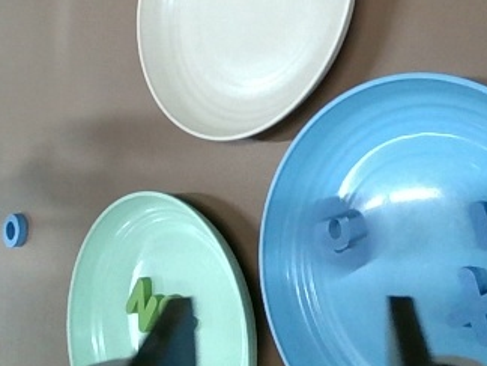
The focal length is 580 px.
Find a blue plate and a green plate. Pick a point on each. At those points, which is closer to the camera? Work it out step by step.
Blue plate: pixel (390, 187), depth ≈ 32.7 cm
Green plate: pixel (149, 235), depth ≈ 44.7 cm
Depths: 32.7 < 44.7
Closer: blue plate
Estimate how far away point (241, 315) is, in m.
0.364
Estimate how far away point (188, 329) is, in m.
0.157
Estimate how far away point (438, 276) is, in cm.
30.5
